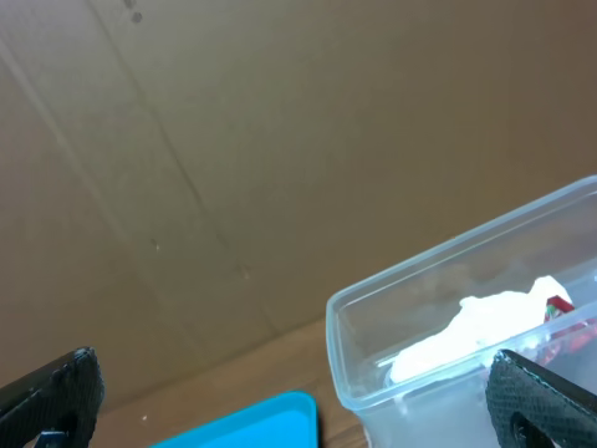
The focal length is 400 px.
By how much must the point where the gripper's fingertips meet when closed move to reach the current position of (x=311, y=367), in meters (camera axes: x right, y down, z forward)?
(0.019, 0.159, 0.450)

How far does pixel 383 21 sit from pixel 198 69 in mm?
264

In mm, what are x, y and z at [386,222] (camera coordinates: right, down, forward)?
(133, -3, 618)

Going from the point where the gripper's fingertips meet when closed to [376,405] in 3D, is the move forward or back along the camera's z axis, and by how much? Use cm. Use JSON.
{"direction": "forward", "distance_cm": 18.3}

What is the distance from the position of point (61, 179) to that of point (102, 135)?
0.328 feet

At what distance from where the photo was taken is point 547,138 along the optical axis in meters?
0.579

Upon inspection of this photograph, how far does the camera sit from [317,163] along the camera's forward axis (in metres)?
0.598

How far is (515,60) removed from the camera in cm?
55.5

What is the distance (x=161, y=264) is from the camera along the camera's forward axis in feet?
2.121

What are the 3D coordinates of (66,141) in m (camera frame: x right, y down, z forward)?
(-0.349, -0.124, 0.596)

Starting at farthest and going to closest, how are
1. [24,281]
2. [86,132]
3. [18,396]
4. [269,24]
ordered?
1. [24,281]
2. [86,132]
3. [269,24]
4. [18,396]

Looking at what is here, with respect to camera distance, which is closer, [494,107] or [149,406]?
[494,107]

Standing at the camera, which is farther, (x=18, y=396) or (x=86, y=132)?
(x=86, y=132)

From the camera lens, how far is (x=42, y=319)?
2.232ft

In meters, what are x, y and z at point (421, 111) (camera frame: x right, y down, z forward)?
(0.174, -0.160, 0.575)

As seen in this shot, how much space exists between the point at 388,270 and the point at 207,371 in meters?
0.407

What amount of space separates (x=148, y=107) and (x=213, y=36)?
137 mm

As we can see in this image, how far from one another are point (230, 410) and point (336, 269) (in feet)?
0.835

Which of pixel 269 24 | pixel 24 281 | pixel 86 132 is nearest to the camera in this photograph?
pixel 269 24

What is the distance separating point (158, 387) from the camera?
27.86 inches

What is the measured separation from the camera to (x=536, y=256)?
44.4cm

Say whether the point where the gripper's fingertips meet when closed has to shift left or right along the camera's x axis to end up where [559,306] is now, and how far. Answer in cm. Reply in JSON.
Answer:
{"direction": "right", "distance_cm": 24.2}

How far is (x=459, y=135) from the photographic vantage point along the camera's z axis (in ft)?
1.910

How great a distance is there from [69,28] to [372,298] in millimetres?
548

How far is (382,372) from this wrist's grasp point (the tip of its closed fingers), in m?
0.396

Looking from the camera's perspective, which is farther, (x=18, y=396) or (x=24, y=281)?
(x=24, y=281)

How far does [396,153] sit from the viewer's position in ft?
1.940
